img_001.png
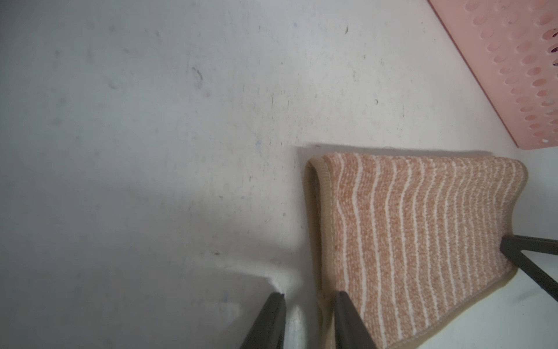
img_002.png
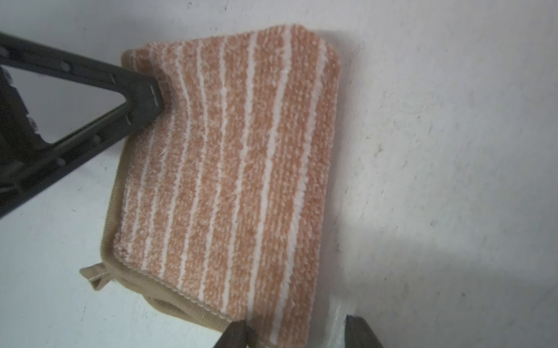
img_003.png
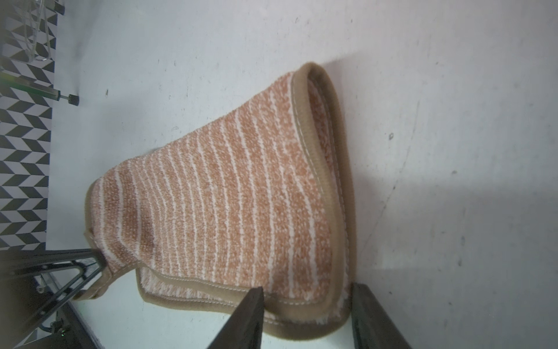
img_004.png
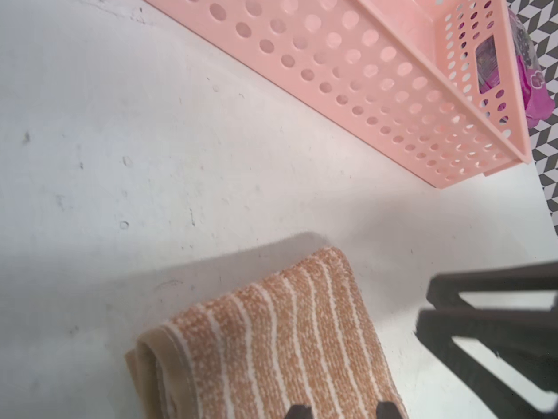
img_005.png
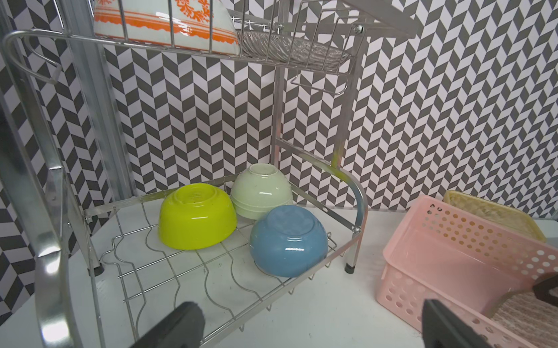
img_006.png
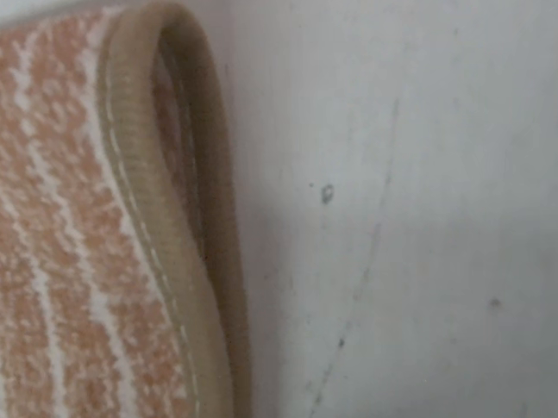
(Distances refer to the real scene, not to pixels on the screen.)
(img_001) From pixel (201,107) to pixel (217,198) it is 39 millimetres.
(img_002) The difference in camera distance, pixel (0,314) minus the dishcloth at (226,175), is 77 millimetres.
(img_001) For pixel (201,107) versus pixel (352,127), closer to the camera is pixel (201,107).
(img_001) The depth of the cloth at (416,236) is 135 millimetres.
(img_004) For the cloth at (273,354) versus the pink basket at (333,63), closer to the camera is the cloth.
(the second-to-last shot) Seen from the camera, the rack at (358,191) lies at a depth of 341 millimetres.
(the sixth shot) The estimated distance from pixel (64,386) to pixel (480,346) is 63 millimetres.
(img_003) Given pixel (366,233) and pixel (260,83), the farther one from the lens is pixel (260,83).
